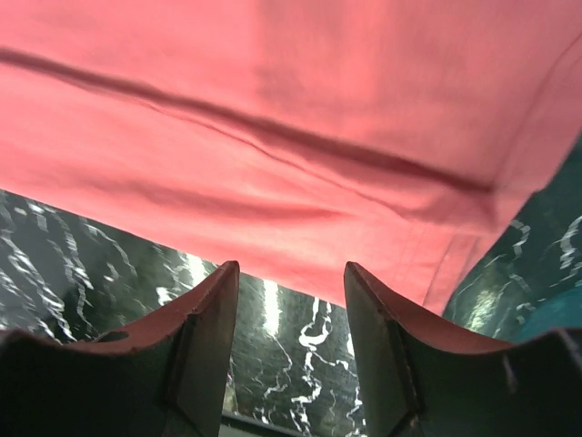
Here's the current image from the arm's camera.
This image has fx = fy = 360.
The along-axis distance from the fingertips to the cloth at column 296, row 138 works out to 7.4 cm.
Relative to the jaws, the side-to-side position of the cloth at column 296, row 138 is 0.3 cm right.
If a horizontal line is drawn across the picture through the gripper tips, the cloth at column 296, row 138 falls above it.
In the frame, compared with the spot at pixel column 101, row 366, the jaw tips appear higher.
